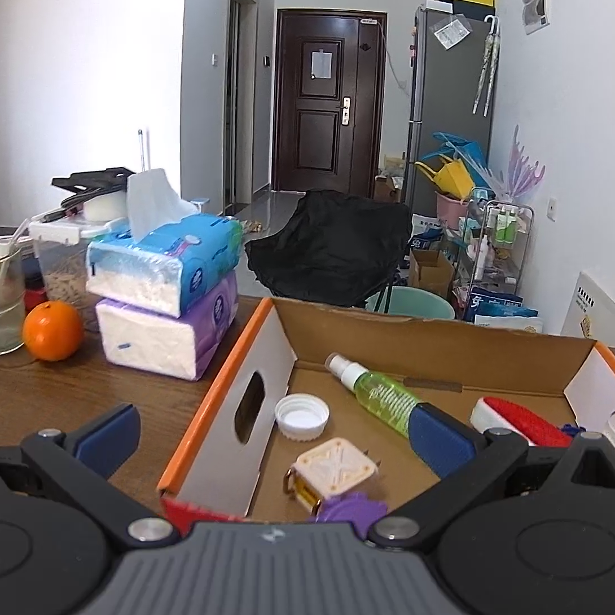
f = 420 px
Question: Where, right or left, would the orange-edged cardboard box at pixel (215, 406) be in a top-bottom flipped copy of the picture?
A. right B. left
Answer: B. left

Question: Which fits the blank to make this false, closer to or farther from: 'the straw at pixel (4, 267) is ___ the camera than the cream square plug at pixel (335, 469)'?
A. farther from B. closer to
Answer: B. closer to

Question: If the white cap at pixel (301, 417) started tipping sideways toward the straw at pixel (4, 267), which side of the white cap at pixel (301, 417), left or right as the camera sees it, would need a brace?
A. right B. left
Answer: B. left

Question: Sweeping your gaze from the left side of the picture, which of the straw at pixel (4, 267) or the white cap at pixel (301, 417) would you notice earlier?
A. the white cap B. the straw
Answer: B. the straw

